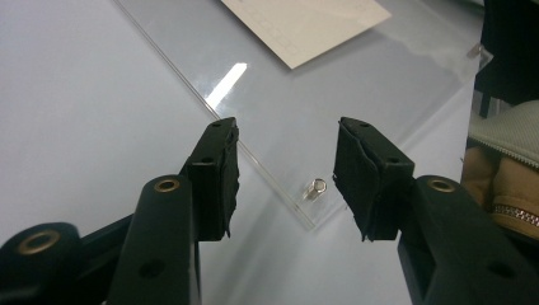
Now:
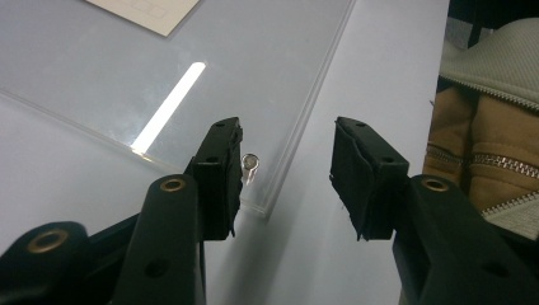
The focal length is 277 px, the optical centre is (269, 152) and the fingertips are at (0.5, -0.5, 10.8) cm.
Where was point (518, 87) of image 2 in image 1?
[535, 154]
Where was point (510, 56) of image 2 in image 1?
[529, 128]
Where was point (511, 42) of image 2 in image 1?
[530, 116]
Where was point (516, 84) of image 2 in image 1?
[534, 151]
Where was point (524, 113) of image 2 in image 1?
out of view
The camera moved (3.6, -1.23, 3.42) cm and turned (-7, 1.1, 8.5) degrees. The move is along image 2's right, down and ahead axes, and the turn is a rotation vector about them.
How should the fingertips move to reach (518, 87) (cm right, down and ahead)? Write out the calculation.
Match in image 1: (535, 154)
Lens distortion: small
Without the rotation = (535, 154) rotated by (7, -1.1, -8.5) degrees = (524, 81)
Disparity in x = 524 - 518 = 6 px, too small to triangulate
Depth by eye: about 18.5 cm
Right of the camera: about 16.8 cm
Down from the camera: about -4.4 cm
From the fingertips = (right, down, depth) - fingertips = (16.8, -4.4, 18.5) - (0.5, -0.5, 10.8) = (16.3, -3.9, 7.7) cm
Between the fingers? no
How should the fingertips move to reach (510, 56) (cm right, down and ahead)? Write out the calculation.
Match in image 1: (529, 128)
Lens distortion: small
Without the rotation = (529, 128) rotated by (7, -1.1, -8.5) degrees = (517, 56)
Disparity in x = 517 - 510 = 7 px, too small to triangulate
Depth by eye: about 20.2 cm
Right of the camera: about 17.8 cm
Down from the camera: about -7.1 cm
From the fingertips = (right, down, depth) - fingertips = (17.8, -7.1, 20.2) - (0.5, -0.5, 10.8) = (17.3, -6.6, 9.4) cm
Between the fingers? no
